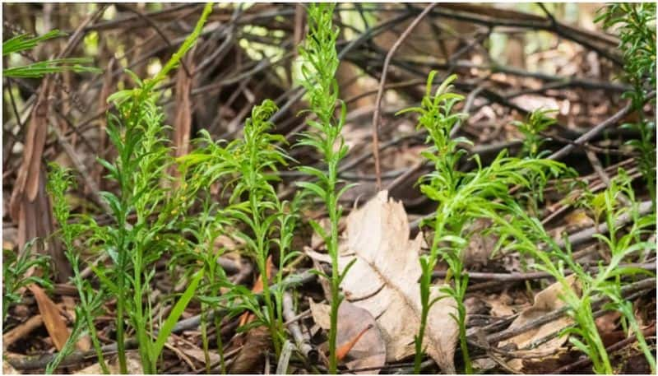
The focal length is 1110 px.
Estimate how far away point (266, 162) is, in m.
0.665
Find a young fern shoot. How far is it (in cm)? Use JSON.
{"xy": [461, 200], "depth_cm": 60.2}
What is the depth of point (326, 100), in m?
0.638
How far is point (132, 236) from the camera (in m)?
0.640
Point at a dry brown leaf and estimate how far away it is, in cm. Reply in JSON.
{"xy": [395, 281], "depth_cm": 74.2}
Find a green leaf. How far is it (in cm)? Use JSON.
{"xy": [176, 314], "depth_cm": 63.8}
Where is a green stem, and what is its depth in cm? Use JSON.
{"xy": [334, 274], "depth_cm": 64.3}
